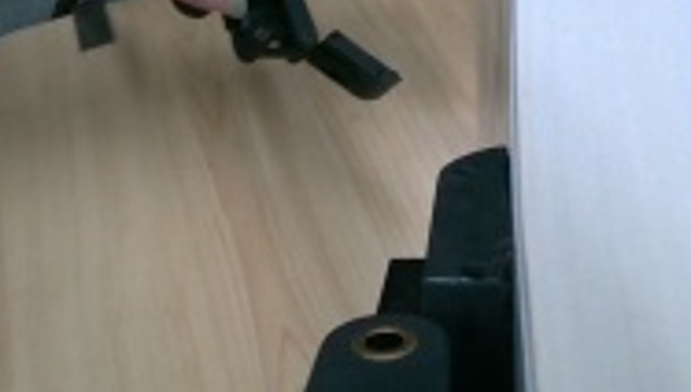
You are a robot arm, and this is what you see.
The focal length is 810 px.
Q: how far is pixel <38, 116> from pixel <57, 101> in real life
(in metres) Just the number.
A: 0.013
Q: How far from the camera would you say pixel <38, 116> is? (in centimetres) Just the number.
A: 49.5
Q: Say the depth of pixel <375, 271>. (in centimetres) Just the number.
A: 38.9
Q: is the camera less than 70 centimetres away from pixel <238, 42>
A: yep
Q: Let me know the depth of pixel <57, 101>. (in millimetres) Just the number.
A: 500
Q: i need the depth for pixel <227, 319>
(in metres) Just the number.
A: 0.389
